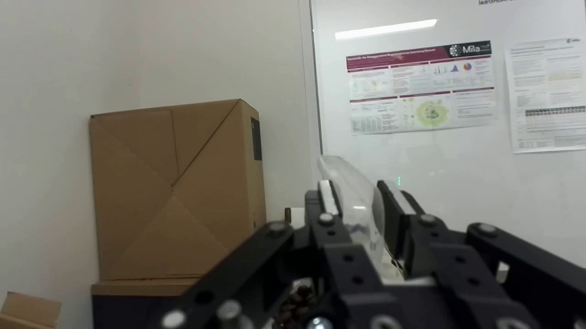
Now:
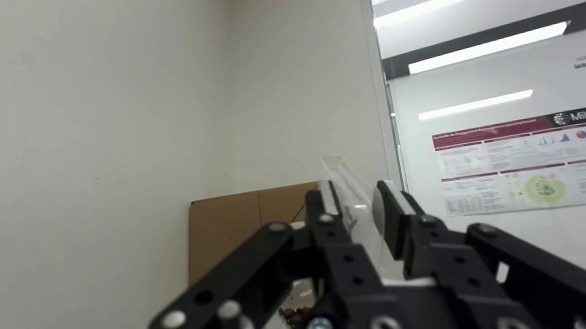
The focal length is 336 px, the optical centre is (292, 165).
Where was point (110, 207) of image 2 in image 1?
out of view
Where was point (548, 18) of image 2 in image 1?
out of view
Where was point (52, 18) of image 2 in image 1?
out of view
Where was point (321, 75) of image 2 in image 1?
out of view
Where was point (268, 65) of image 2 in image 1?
out of view
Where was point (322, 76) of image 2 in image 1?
out of view
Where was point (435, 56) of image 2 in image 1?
out of view
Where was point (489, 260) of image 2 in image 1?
on the gripper
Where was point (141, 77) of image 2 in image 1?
out of view
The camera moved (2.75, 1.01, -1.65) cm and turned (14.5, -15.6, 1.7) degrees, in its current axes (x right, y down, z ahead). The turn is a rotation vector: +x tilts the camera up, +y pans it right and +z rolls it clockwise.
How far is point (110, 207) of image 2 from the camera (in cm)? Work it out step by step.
In image 1: out of view, so can't triangulate
Depth ~ 68.3 cm
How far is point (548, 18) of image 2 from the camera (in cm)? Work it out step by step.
In image 1: out of view, so can't triangulate
Depth ~ 145.5 cm
